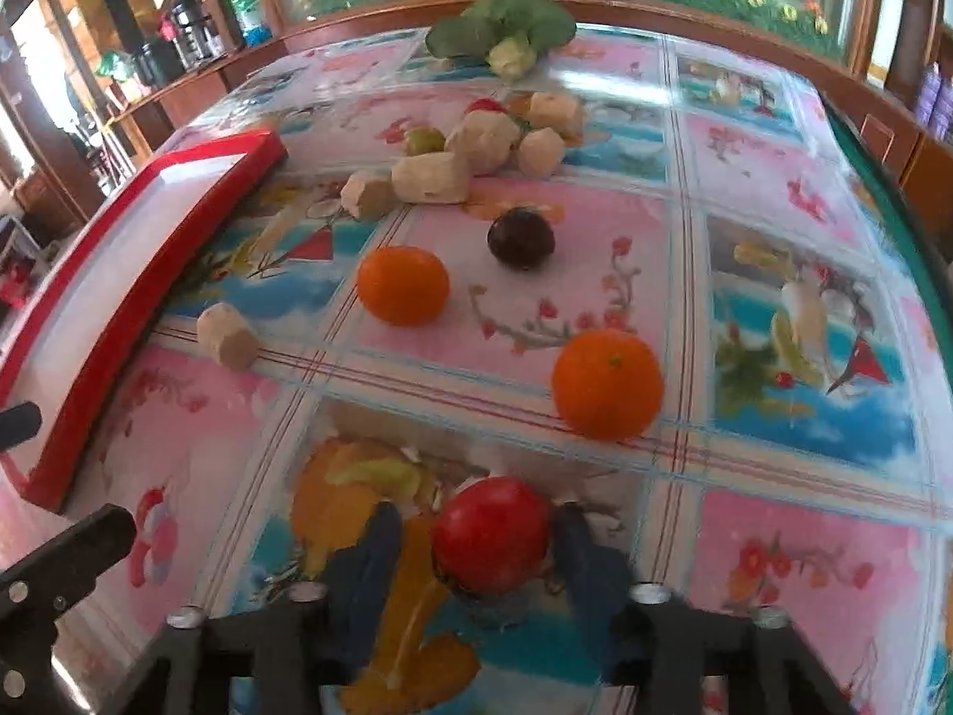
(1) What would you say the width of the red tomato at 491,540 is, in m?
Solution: 0.032 metres.
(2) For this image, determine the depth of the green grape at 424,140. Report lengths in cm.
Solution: 20.5 centimetres.
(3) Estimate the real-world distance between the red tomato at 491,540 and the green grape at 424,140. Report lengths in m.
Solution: 0.213 metres.
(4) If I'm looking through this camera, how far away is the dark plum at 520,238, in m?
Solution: 0.160 metres.
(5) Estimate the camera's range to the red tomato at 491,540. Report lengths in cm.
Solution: 10.2 centimetres.
